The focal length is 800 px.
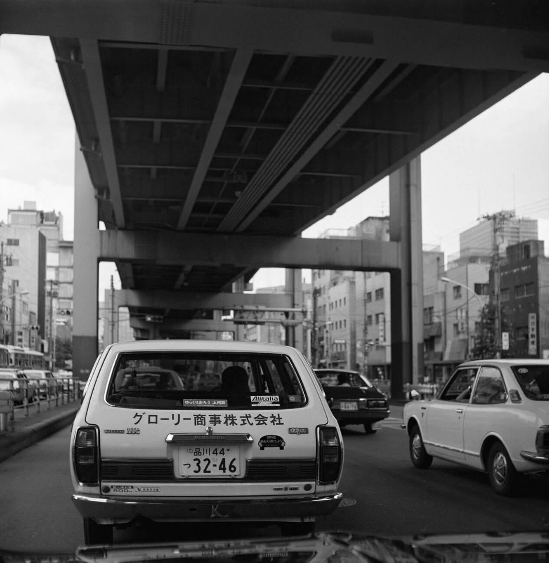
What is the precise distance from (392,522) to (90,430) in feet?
10.0

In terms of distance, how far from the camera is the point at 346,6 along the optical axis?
40.9 feet

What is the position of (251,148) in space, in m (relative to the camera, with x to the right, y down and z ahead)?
(-0.68, -3.96, 23.84)

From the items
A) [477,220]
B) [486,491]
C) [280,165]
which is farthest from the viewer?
[477,220]

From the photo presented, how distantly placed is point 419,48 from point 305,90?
5632 mm

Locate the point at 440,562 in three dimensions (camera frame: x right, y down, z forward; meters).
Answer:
(0.74, 1.25, 3.56)

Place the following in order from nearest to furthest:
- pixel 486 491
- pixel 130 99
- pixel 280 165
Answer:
pixel 486 491, pixel 130 99, pixel 280 165

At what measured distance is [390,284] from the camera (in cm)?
3772

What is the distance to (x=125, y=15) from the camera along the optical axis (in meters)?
12.5

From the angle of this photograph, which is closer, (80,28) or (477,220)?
(80,28)

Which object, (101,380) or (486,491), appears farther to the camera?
(486,491)

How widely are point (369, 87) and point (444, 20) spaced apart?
4.97 metres

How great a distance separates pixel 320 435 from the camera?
17.7 ft

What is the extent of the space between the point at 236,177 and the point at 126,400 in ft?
70.4

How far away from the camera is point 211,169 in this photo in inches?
1063

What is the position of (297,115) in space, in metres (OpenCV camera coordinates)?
(0.57, -4.07, 19.72)

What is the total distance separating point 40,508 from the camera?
780 cm

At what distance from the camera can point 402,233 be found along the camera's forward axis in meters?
37.1

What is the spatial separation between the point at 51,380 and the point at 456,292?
176ft

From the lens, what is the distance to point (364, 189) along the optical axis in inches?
1084

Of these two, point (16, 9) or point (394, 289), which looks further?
point (394, 289)

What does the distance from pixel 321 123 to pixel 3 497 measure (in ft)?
44.9

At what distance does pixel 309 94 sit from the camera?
19.5 m
